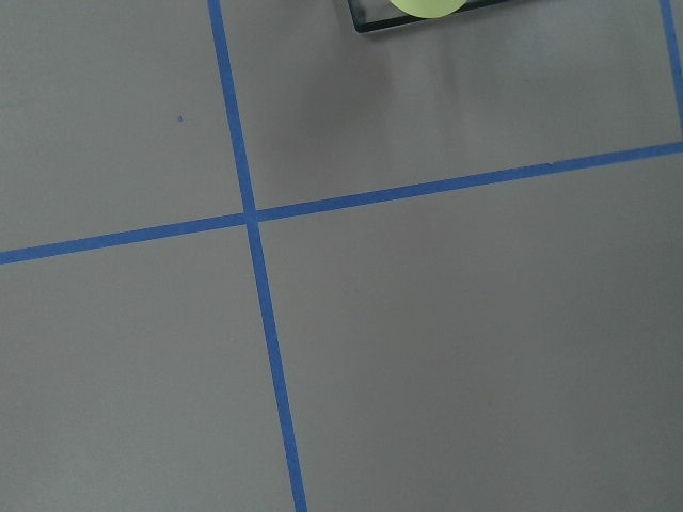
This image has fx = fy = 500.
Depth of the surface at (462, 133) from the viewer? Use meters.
About 0.436 m.
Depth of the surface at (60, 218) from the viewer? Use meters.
About 0.411 m.
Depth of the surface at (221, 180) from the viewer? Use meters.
About 0.421 m.
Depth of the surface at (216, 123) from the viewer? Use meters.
About 0.421 m.
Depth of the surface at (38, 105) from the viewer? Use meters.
About 0.411 m.
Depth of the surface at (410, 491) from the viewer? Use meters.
About 0.432 m.
